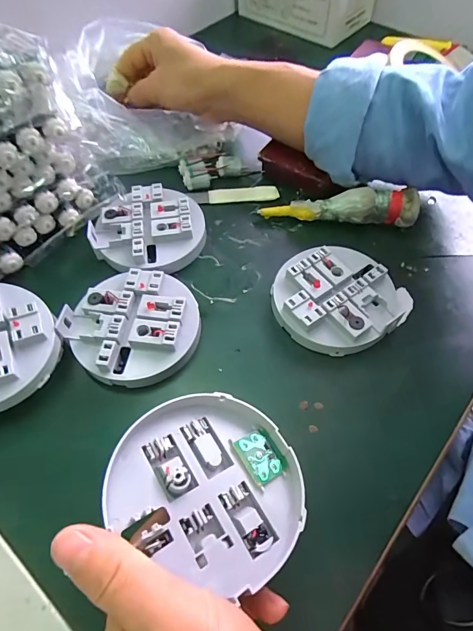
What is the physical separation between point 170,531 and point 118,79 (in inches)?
18.07

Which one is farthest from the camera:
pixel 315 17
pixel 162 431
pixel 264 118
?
pixel 315 17

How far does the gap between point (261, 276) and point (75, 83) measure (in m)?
0.276

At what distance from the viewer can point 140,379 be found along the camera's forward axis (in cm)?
27.4

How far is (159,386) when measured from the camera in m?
0.285

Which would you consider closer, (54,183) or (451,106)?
(451,106)

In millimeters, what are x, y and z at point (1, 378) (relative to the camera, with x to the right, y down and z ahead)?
(-162, 44, 251)

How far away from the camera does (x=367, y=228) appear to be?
37.1cm

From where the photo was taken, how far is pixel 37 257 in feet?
1.121

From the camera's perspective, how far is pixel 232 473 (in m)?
0.205

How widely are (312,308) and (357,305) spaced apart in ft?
0.123

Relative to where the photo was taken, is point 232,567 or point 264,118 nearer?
point 232,567

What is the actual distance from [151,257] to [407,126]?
25.1 cm

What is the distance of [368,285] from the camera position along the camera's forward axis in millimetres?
308

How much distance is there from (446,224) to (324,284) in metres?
0.168

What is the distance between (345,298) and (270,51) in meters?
0.456

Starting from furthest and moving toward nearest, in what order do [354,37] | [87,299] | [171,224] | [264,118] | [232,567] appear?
[354,37] > [264,118] > [171,224] > [87,299] > [232,567]

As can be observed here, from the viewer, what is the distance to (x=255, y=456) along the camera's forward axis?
8.39 inches

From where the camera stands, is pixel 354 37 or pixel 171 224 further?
pixel 354 37

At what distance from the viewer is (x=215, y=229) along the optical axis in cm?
37.5

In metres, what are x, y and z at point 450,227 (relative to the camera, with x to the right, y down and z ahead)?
(0.216, -0.088, 0.370)

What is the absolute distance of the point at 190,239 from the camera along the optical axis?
0.346m

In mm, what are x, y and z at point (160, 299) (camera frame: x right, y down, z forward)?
(-63, -12, 304)
